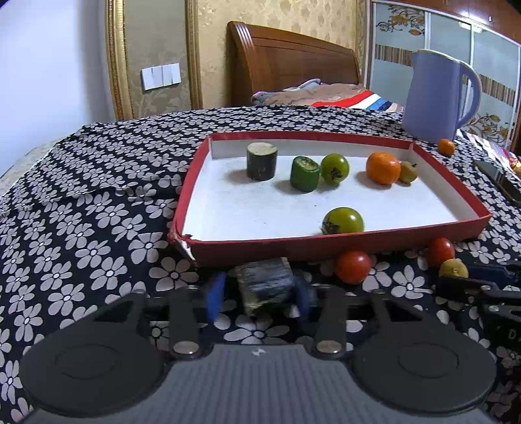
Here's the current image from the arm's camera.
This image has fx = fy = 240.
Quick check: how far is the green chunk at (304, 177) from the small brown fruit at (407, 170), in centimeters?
14.5 cm
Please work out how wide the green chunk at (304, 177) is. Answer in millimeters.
30 mm
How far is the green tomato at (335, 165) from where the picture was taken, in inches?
9.8 in
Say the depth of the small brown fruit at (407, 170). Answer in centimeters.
26.5 cm
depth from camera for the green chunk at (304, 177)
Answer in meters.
0.247 m
